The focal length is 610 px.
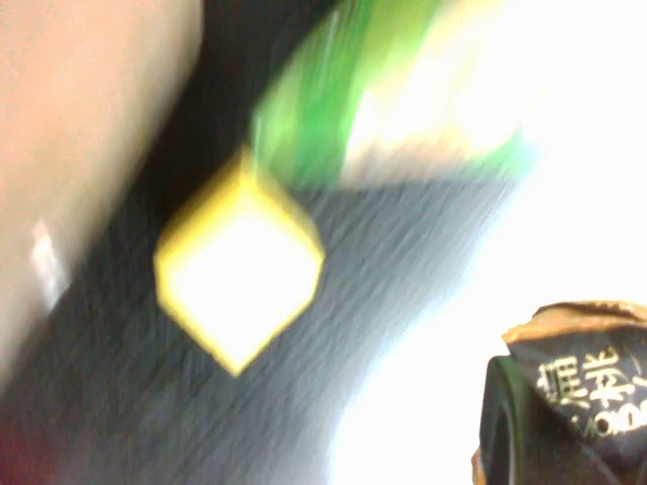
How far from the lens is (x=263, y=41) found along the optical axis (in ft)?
0.733

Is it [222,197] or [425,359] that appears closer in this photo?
[222,197]

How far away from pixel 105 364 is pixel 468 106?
0.178 m

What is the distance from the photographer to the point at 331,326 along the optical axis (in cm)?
25.9

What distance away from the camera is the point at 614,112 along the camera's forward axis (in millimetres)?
248

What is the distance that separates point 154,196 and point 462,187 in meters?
0.123

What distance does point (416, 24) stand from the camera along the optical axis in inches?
9.06

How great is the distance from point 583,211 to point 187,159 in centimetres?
16.4

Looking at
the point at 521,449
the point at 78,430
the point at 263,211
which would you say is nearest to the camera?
the point at 521,449

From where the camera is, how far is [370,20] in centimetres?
22.8

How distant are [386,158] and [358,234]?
33mm

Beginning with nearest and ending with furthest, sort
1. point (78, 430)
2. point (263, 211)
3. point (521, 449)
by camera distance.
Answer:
point (521, 449) → point (263, 211) → point (78, 430)

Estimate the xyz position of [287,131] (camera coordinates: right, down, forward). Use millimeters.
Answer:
(-12, -46, 236)

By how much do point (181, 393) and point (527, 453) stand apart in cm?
19.6

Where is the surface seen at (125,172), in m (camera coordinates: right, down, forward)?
(-0.072, -0.029, 0.228)

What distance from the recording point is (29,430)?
24.9 centimetres

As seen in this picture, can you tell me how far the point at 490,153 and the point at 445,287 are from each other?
0.192 ft

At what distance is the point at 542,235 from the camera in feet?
0.848

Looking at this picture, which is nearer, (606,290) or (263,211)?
(263,211)

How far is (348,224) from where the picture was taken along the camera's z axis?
248mm

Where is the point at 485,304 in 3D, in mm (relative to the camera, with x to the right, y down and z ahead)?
(72, 24, 264)

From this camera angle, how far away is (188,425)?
258 mm

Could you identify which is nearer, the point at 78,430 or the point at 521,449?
the point at 521,449
